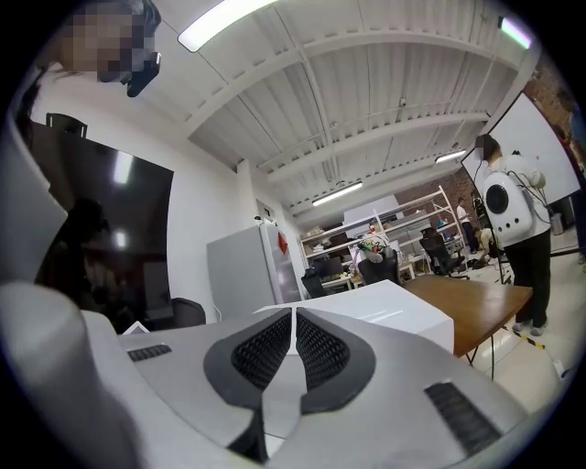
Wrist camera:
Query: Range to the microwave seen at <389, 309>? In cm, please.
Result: Roughly 18.9 cm
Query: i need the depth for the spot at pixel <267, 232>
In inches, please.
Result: Roughly 35.9 in
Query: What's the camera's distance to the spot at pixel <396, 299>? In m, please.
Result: Roughly 0.214 m
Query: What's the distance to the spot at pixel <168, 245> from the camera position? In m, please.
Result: Roughly 0.755 m
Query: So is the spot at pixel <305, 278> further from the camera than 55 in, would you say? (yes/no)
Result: Yes
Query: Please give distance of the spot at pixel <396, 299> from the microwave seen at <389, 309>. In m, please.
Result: Roughly 0.042 m
